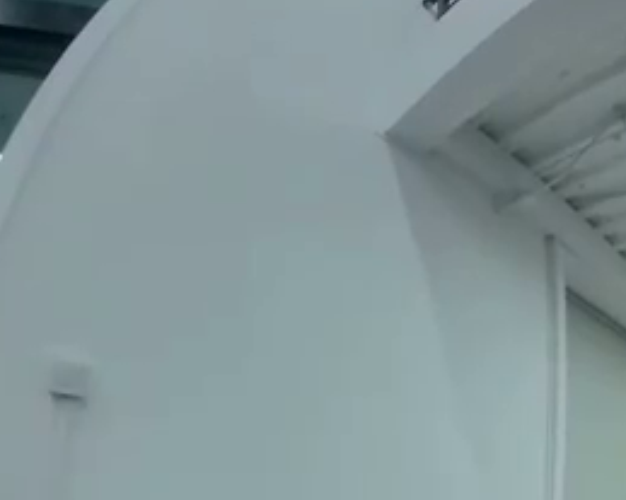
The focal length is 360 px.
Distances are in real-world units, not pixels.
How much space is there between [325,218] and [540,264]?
1219 mm

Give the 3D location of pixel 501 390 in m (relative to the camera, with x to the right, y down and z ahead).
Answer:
(0.775, 0.541, 1.298)

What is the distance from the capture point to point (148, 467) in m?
0.79

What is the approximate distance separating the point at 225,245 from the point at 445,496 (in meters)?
1.11

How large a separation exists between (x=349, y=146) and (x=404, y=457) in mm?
1134

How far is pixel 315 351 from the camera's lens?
1.06 metres

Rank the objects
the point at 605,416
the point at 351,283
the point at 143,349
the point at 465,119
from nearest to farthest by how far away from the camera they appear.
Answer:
the point at 143,349
the point at 351,283
the point at 465,119
the point at 605,416

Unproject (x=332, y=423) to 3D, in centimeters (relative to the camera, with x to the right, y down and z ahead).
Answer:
(4.1, 49.8, 98.9)

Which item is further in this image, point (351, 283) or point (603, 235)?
point (603, 235)

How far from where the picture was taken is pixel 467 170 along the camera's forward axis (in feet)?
5.47

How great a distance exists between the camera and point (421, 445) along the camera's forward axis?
105.9cm

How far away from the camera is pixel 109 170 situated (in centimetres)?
106.9

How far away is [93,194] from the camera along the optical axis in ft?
3.36

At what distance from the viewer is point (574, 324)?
77.53 inches

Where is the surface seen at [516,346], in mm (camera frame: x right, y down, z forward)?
(893, 380, 1425)

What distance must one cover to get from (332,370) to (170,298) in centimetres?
49.6

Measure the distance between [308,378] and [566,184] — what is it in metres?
1.75

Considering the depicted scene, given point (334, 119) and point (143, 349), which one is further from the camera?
point (334, 119)

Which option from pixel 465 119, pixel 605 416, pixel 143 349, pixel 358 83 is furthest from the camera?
pixel 605 416

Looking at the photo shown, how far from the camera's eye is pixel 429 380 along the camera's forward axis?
117.5 cm

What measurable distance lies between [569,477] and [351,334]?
1.70 metres

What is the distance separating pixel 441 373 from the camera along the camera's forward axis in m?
1.21
